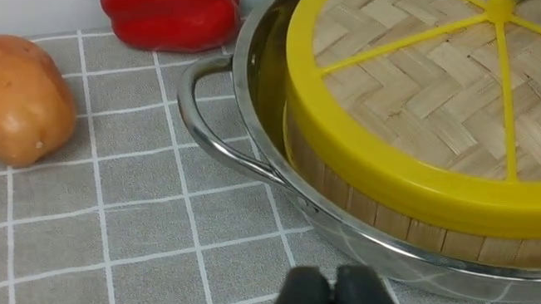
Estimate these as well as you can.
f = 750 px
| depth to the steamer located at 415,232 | 34.2 centimeters |
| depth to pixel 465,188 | 31.9 centimeters |
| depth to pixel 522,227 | 32.1 centimeters |
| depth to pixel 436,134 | 34.1 centimeters |
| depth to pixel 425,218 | 33.2 centimeters |
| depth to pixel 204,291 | 38.7 centimeters |
